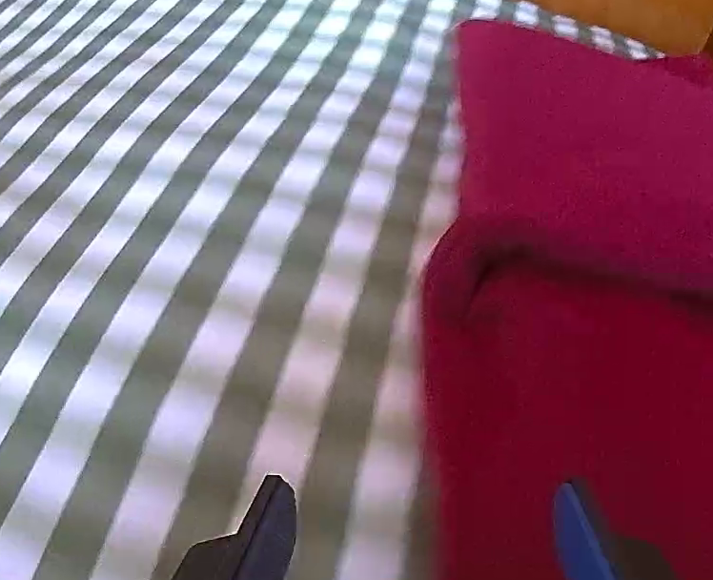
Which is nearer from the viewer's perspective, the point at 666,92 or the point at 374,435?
the point at 374,435

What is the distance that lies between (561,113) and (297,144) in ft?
0.36

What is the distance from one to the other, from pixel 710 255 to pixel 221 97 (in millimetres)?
217

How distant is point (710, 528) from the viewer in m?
0.13

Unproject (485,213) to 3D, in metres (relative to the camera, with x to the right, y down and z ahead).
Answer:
(0.042, -0.026, 0.189)

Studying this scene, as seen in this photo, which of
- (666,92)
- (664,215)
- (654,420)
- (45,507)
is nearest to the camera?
(45,507)

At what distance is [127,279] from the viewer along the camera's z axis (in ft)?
0.58

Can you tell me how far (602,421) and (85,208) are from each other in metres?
0.19

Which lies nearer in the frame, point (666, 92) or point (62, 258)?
point (62, 258)

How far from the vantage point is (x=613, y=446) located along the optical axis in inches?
5.91

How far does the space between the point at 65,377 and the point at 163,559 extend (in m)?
0.06

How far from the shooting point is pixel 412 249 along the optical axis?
0.20 metres

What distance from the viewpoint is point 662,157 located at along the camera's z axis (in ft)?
0.70

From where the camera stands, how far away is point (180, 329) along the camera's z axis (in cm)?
16.7

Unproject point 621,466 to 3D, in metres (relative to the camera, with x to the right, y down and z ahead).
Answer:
(0.074, 0.049, 0.146)

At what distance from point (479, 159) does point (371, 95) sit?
85mm

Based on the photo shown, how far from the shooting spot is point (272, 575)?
0.09 m

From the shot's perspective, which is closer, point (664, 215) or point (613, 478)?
point (613, 478)

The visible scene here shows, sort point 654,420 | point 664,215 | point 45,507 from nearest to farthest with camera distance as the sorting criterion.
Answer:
point 45,507
point 654,420
point 664,215

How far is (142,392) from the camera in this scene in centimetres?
15.2

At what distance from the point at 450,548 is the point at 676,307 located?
0.402 ft

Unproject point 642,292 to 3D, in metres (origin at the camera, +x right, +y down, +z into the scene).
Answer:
(0.101, 0.000, 0.189)

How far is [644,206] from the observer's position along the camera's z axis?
19.2 cm
